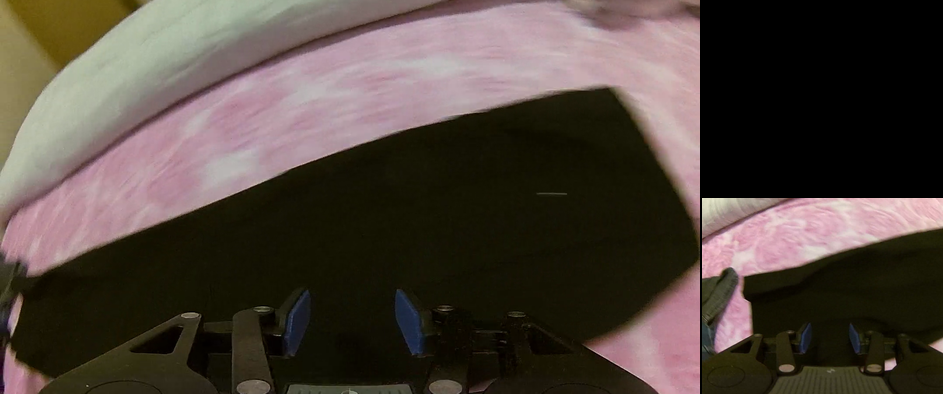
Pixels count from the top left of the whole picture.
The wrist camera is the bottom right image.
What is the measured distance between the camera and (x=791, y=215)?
34.6 cm

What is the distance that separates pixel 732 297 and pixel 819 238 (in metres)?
0.236

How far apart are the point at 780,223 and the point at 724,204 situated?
20.4cm

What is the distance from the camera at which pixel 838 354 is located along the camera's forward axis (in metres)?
0.214

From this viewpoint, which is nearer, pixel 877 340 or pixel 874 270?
pixel 877 340

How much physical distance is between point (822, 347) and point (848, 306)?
0.077 m

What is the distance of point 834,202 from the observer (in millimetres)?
333

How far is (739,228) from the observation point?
37.5 cm

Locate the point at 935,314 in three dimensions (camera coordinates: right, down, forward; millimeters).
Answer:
(194, 34, 202)

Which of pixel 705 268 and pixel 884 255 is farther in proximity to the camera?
pixel 705 268

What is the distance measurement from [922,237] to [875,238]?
0.109m

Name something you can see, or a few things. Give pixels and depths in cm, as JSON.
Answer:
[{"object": "grey ribbed cuff", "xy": [723, 289], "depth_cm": 28.7}, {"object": "pink blanket", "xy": [813, 237], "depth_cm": 30.8}, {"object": "black garment", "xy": [873, 285], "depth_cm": 24.0}]

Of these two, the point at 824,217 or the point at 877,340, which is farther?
the point at 824,217

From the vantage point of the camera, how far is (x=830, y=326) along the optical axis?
23.3 cm

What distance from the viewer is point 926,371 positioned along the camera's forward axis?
5.0 centimetres

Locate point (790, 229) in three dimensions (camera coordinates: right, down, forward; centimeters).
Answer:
(-7.9, -15.9, 33.0)

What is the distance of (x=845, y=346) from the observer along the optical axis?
0.216 metres

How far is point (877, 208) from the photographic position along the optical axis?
303 millimetres
